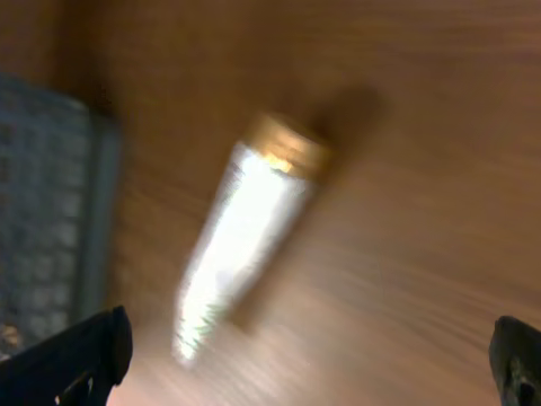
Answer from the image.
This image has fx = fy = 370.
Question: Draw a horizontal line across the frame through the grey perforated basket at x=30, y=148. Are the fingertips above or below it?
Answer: below

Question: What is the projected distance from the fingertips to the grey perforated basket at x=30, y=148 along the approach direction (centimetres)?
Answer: roughly 29.7 centimetres

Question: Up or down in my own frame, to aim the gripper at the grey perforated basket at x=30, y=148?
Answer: down

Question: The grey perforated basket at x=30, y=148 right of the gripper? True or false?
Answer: false

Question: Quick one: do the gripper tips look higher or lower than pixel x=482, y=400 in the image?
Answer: higher

